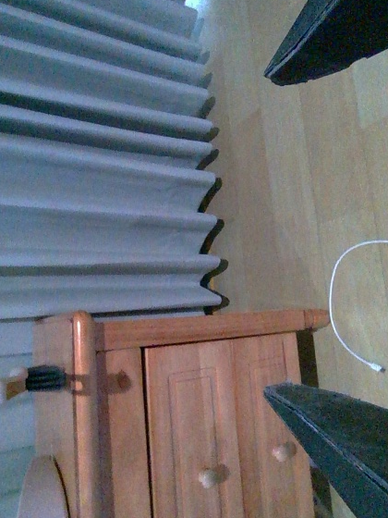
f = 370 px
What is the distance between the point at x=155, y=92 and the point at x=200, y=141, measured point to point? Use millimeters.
191 mm
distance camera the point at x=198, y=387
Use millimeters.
545 mm
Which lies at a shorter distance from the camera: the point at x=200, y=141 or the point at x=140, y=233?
The point at x=140, y=233
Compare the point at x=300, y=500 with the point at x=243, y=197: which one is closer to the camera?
The point at x=300, y=500
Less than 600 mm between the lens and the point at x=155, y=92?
No
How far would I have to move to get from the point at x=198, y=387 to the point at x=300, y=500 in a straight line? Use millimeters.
263 mm
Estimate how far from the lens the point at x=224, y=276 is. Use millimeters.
1108 mm
